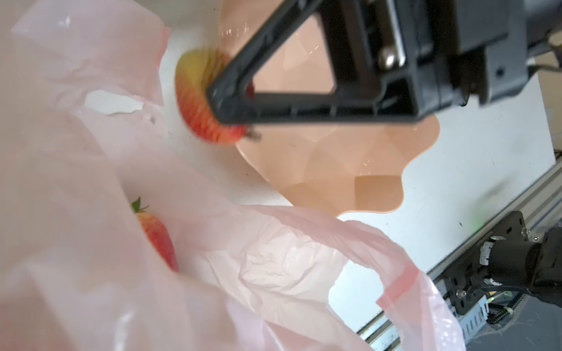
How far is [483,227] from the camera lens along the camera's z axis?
1.602 feet

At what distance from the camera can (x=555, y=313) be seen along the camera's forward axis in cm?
55.8

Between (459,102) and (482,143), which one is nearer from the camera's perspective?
(459,102)

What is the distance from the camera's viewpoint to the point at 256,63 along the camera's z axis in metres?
0.14

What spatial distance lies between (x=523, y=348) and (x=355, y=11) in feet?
2.09

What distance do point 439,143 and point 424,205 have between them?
8.6cm

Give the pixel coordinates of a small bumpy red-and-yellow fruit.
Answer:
(197, 94)

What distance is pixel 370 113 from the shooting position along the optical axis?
5.38 inches

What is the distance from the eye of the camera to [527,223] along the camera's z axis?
0.54 metres

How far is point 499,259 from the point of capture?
44.7cm

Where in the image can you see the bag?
(68, 272)

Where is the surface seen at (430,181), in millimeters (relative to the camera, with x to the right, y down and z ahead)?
(208, 10, 440)

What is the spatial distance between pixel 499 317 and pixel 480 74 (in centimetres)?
51.8

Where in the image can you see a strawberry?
[158,238]

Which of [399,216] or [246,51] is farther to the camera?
[399,216]

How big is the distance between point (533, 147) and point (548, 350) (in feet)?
1.13

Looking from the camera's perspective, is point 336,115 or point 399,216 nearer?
point 336,115

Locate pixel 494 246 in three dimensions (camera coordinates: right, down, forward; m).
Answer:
(0.315, 0.101, 0.460)

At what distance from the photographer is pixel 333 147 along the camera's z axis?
14.27 inches

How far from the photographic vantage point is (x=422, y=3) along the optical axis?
0.13 meters
